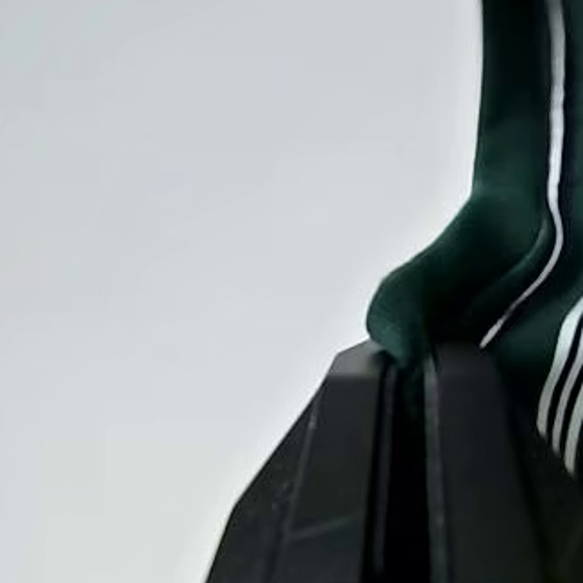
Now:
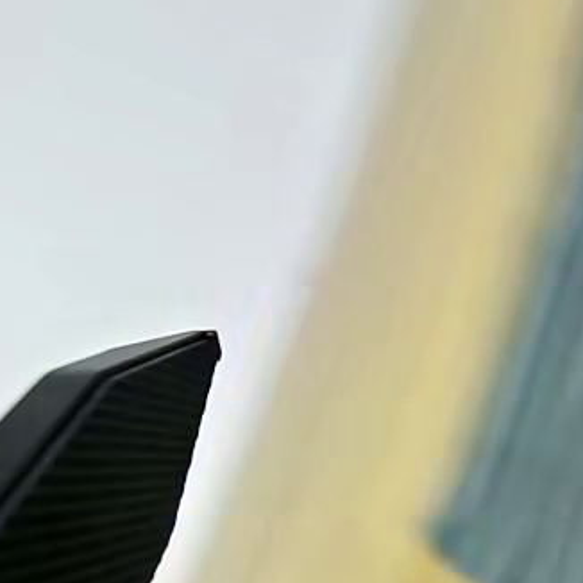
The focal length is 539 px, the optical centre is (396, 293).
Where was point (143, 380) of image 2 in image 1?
on the gripper
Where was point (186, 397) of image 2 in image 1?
on the gripper
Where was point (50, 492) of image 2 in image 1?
on the gripper
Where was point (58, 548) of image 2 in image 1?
on the gripper
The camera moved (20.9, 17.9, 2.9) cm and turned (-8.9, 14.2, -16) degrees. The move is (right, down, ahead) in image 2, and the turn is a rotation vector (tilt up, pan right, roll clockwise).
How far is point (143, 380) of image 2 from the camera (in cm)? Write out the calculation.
Match in image 1: it moves with the camera, so can't triangulate
Depth by eye: about 7.2 cm
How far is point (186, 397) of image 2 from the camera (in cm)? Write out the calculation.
Match in image 1: it moves with the camera, so can't triangulate
Depth by eye: about 8.6 cm
